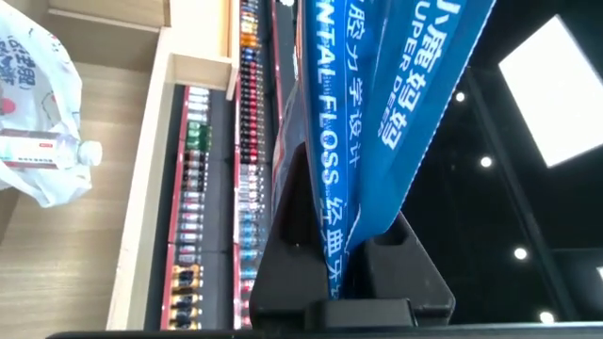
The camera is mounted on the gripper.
How much farther off is point (137, 87) than point (93, 258) (cm)? Return JSON.
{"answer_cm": 23.3}
Give me the range from the camera to point (97, 96). (in cm) Return JSON.
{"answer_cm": 80.1}
What is the distance between the camera and point (111, 120) (cm)? Return JSON.
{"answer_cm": 78.5}
Less than 20 centimeters from the camera: is that where point (132, 244) is? Return JSON.
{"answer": false}
Need the closer of point (193, 38) and point (154, 88) to the camera. Return JSON.
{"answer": "point (154, 88)"}
